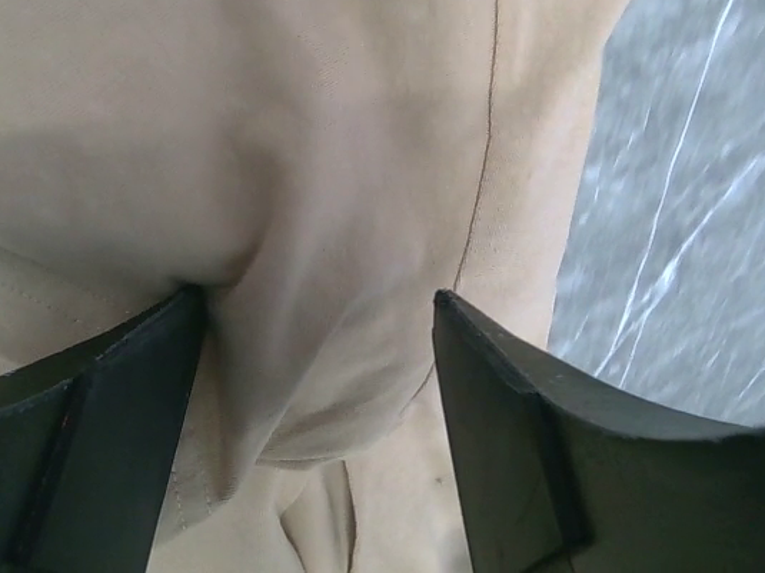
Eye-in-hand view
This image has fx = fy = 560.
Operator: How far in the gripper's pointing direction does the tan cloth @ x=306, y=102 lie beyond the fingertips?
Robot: 3.3 centimetres
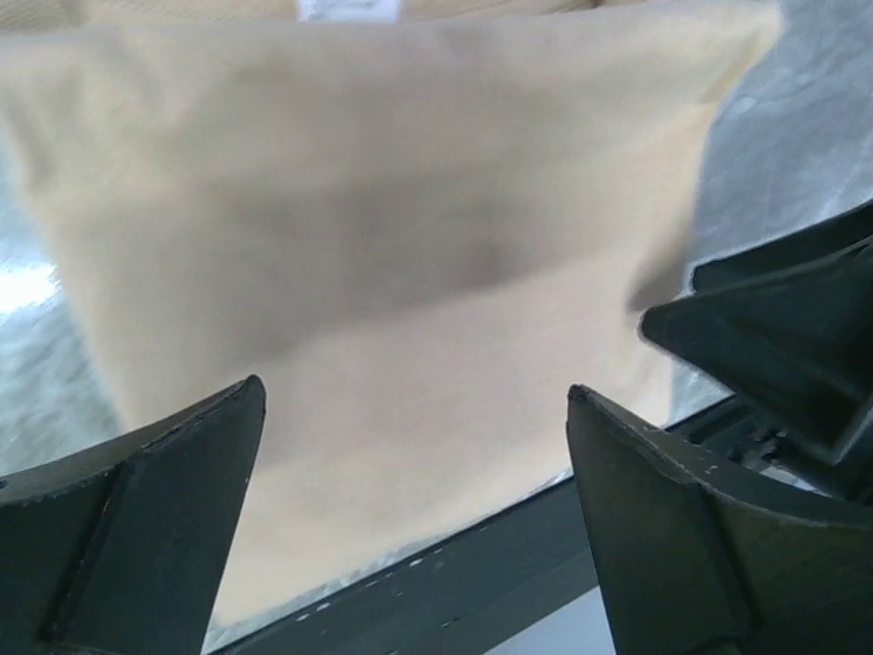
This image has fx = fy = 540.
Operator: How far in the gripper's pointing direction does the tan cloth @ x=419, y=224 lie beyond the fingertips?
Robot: 8.2 centimetres
